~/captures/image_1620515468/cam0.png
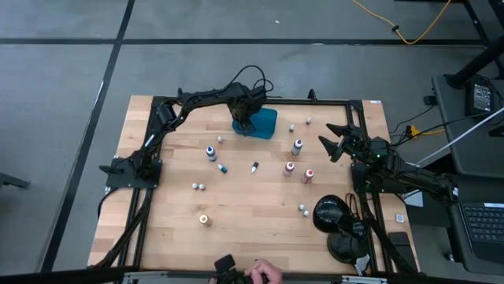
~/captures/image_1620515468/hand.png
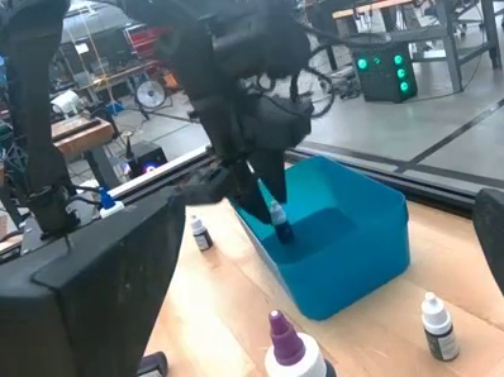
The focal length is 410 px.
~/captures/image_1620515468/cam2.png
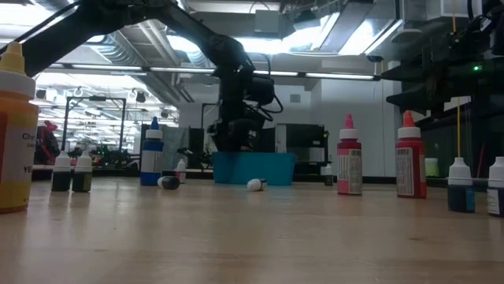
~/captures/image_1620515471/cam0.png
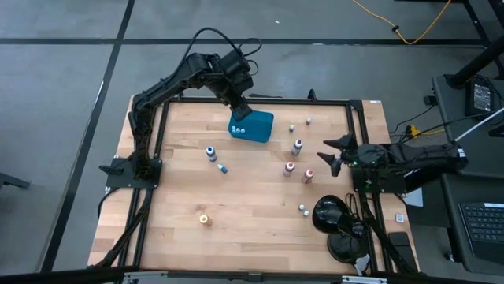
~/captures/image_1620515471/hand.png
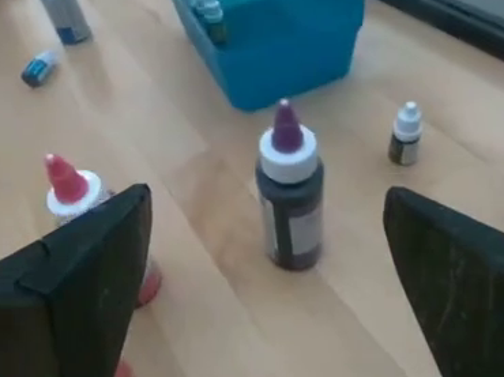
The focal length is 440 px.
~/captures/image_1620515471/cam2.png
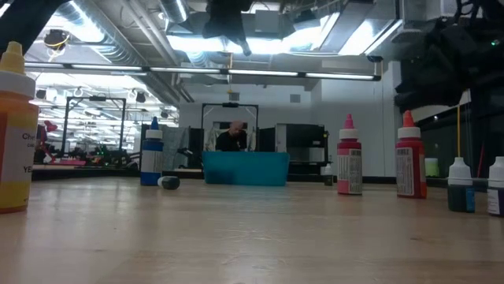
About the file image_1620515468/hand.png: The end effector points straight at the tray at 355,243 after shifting 4 cm to the right and 14 cm down.
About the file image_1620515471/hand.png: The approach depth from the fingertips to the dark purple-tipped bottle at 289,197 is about 9 cm.
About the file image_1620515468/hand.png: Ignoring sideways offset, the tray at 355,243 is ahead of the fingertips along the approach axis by 20 cm.
